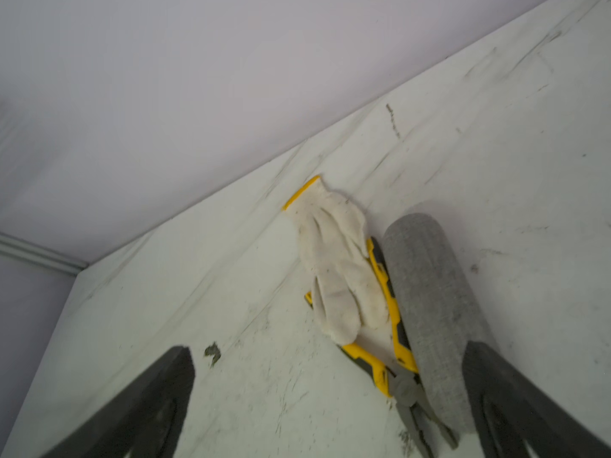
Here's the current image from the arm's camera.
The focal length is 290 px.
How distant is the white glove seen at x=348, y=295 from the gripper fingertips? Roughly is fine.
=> Roughly 0.20 m.
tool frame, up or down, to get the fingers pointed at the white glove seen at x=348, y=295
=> Down.
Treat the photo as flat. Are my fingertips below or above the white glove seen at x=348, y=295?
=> Below.
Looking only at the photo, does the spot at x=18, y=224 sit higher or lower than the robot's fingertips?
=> Higher.
